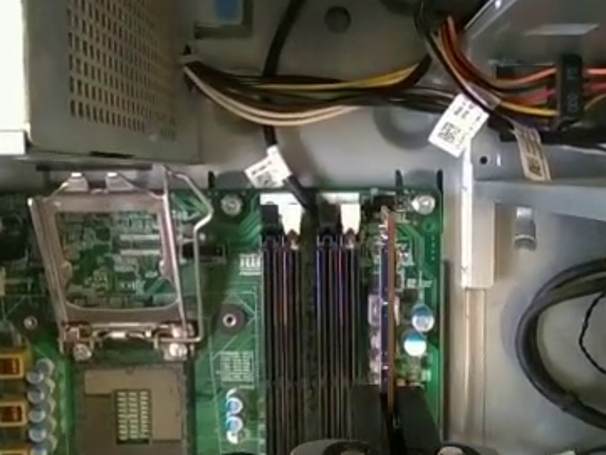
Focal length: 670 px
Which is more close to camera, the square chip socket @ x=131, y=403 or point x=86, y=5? point x=86, y=5
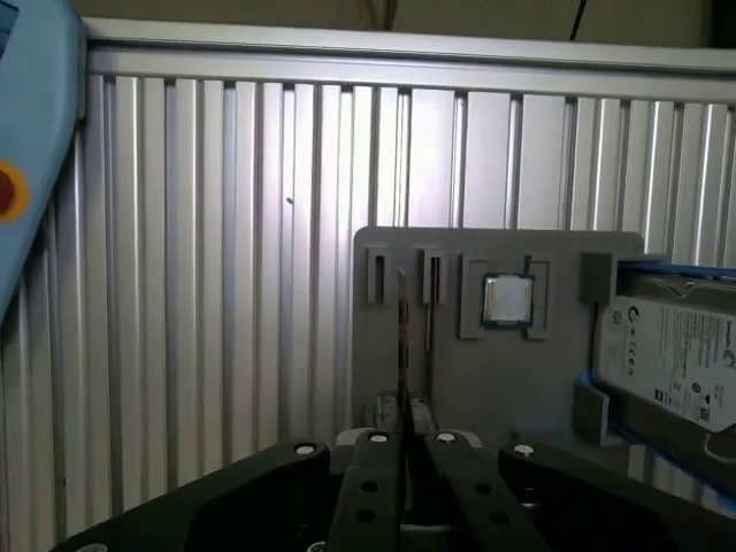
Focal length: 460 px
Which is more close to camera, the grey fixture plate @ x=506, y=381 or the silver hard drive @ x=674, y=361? the silver hard drive
